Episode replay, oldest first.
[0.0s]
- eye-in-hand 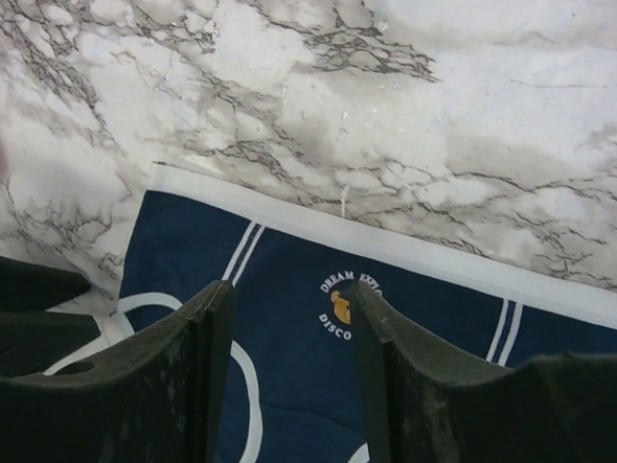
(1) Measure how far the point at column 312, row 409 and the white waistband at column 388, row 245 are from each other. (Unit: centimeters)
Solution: 10.6 cm
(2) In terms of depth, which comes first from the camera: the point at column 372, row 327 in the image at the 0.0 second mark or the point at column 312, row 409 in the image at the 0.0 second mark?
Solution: the point at column 372, row 327 in the image at the 0.0 second mark
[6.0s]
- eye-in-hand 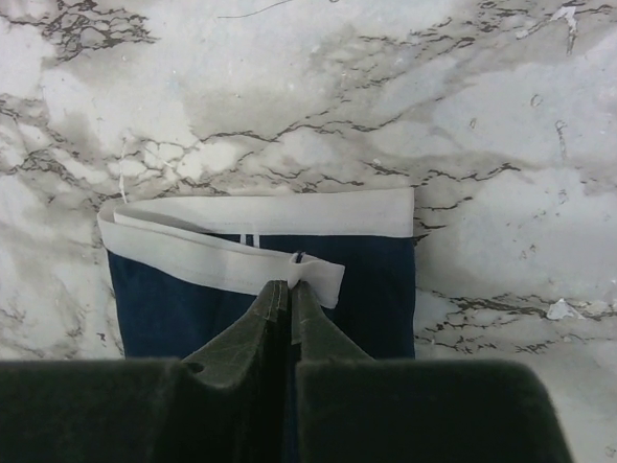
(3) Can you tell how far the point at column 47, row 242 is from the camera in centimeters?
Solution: 23.8 cm
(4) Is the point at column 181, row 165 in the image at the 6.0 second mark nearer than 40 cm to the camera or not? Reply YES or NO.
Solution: YES
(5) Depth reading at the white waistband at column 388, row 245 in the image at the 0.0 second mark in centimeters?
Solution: 21.5 cm
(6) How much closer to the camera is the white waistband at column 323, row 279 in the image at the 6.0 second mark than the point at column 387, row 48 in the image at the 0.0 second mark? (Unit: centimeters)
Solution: 4.2 cm
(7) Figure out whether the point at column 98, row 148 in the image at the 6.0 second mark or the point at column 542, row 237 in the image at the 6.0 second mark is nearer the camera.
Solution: the point at column 542, row 237 in the image at the 6.0 second mark
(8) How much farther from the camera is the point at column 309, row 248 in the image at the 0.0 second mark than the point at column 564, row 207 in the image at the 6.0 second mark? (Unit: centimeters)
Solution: 9.8 cm
